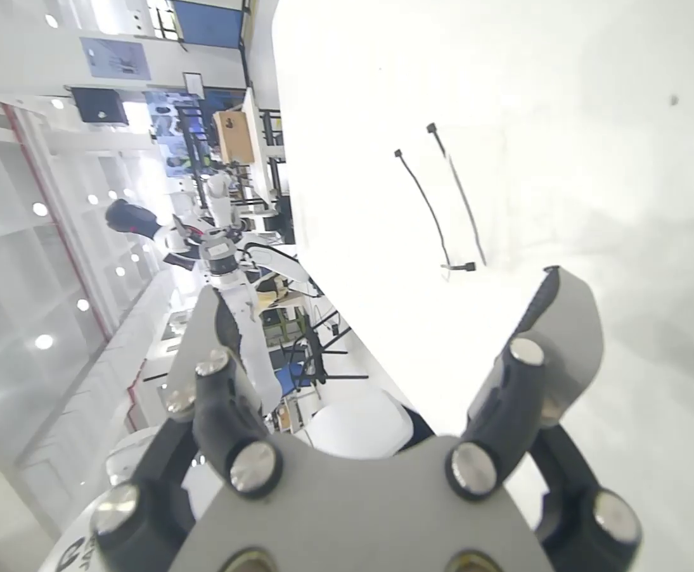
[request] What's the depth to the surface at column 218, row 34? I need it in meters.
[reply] About 3.91 meters
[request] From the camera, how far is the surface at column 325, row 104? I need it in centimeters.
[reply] About 42 centimeters
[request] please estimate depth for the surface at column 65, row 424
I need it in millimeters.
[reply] About 4107 millimeters
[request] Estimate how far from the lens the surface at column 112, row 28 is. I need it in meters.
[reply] About 4.10 meters
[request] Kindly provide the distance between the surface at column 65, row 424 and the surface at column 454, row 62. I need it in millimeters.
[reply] About 5700 millimeters
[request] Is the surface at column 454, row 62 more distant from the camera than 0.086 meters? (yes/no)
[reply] Yes
